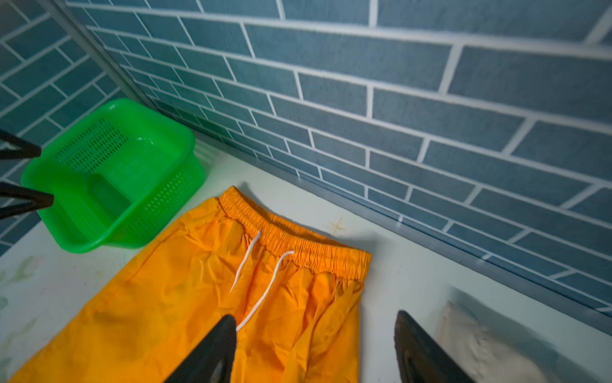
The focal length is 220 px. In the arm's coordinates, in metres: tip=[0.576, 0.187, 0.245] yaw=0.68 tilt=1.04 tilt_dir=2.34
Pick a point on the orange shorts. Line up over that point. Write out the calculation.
Orange shorts: at (215, 298)
Going straight down, the gripper lands at: (335, 336)
Offset right in the picture ≈ -0.185 m
Offset up in the picture ≈ 0.051 m
Picture right, in the arm's axes = (cos(yaw), sin(yaw)) = (cos(0.68), sin(0.68)) = (0.778, 0.629)
Picture up, in the arm's axes = (-sin(yaw), cos(yaw)) = (-0.629, 0.778)
Move = offset right * picture right + offset up * picture up = -0.185 * (0.778, 0.629) + 0.051 * (-0.629, 0.778) = (-0.176, -0.077) m
Target = tip + move = (0.576, 0.187) + (-0.176, -0.077) = (0.400, 0.110) m
Length of the move = sqrt((-0.176)^2 + (-0.077)^2) = 0.192 m
Lined up before moving (within 0.02 m)? 0.192 >= 0.02, so no
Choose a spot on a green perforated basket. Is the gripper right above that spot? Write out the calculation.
Green perforated basket: at (109, 238)
Going straight down, the gripper lands at: (335, 336)
Offset right in the picture ≈ -0.345 m
Offset up in the picture ≈ 0.128 m
Picture right, in the arm's axes = (cos(yaw), sin(yaw)) = (cos(0.68), sin(0.68)) = (0.778, 0.629)
Picture up, in the arm's axes = (-sin(yaw), cos(yaw)) = (-0.629, 0.778)
Move = offset right * picture right + offset up * picture up = -0.345 * (0.778, 0.629) + 0.128 * (-0.629, 0.778) = (-0.349, -0.117) m
Target = tip + move = (0.576, 0.187) + (-0.349, -0.117) = (0.227, 0.070) m
Length of the move = sqrt((-0.349)^2 + (-0.117)^2) = 0.368 m
Lined up (within 0.02 m)? 0.368 >= 0.02, so no
